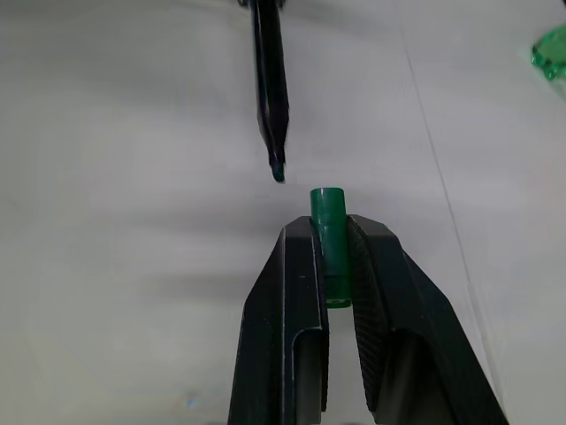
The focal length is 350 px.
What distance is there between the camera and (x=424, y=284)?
2.63 inches

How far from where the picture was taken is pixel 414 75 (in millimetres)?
320

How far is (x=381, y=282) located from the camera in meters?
0.065

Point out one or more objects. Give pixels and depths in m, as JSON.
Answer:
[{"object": "cap", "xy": [329, 240], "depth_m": 0.094}]

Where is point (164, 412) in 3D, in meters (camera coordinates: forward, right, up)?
(0.152, -0.050, -0.088)

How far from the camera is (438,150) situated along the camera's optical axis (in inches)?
11.67

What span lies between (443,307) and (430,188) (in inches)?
9.29

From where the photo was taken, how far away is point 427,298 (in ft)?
0.211

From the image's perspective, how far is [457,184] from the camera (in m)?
0.291

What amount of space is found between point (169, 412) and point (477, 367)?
0.140 meters

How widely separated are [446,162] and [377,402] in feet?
0.886

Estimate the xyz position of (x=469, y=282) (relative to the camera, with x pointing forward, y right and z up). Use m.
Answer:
(0.260, 0.143, -0.052)

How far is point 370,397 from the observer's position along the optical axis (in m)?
0.070

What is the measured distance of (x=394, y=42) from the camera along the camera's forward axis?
32.6 cm
